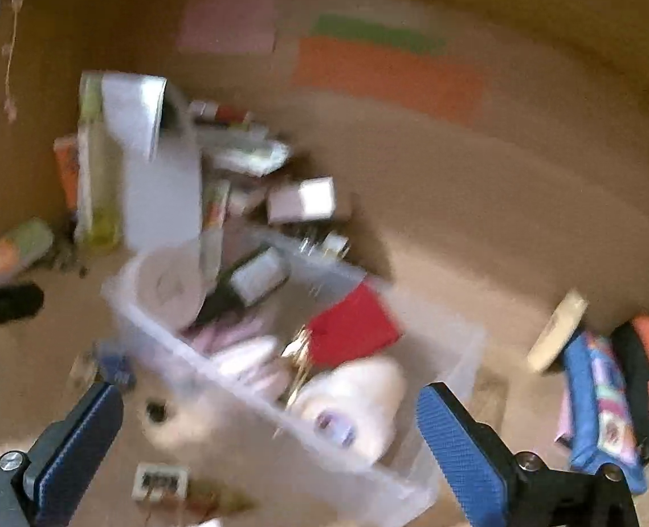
Relative to the camera, point (539, 288) is deeper than point (337, 479) by 18.8 cm.
The z-distance from the camera to point (256, 298) is 27.7 cm.
The z-distance from the camera to point (495, 139) is 31.5 cm.
Measured from the camera, point (73, 117) is 33.6 cm away.
